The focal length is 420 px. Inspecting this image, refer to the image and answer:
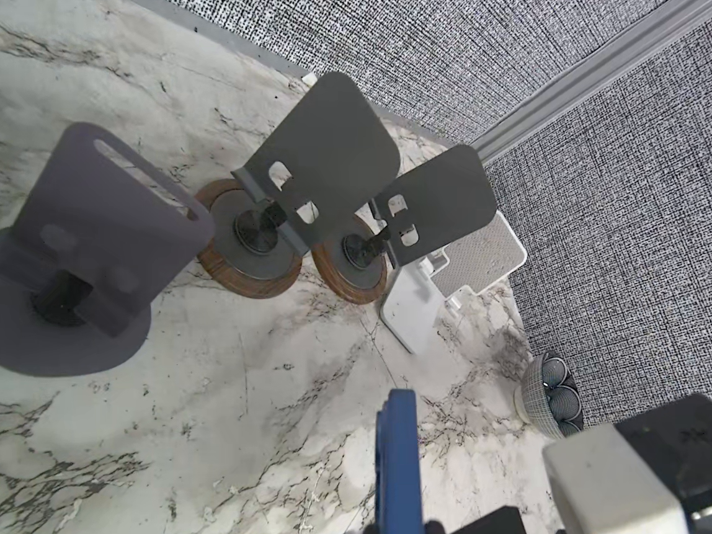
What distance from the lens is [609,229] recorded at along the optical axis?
62.1 centimetres

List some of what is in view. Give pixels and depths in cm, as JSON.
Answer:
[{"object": "phone", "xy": [398, 443], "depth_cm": 9.4}, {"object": "stands", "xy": [85, 212], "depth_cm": 18.5}, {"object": "marble-patterned desk", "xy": [169, 476], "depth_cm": 24.2}]

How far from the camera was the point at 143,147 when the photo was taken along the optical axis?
31.6 centimetres

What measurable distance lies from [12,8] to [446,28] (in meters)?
0.415

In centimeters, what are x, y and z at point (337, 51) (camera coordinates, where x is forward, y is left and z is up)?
(51.2, 1.7, 23.1)

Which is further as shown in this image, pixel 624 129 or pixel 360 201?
pixel 624 129

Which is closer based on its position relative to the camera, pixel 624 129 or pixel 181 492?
pixel 181 492

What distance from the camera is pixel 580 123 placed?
25.97 inches

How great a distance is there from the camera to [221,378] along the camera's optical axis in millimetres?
285

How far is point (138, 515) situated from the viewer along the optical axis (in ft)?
0.738

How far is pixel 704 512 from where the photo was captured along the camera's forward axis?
0.074m

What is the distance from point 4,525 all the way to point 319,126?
0.243 metres

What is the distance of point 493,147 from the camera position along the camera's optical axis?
0.744m

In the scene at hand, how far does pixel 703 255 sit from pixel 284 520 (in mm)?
616

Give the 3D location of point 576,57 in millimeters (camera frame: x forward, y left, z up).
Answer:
(631, -336, 293)

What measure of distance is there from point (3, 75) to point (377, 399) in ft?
1.069

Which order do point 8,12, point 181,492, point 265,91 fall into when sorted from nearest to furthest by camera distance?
point 181,492, point 8,12, point 265,91

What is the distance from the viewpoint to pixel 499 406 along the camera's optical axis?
0.504m
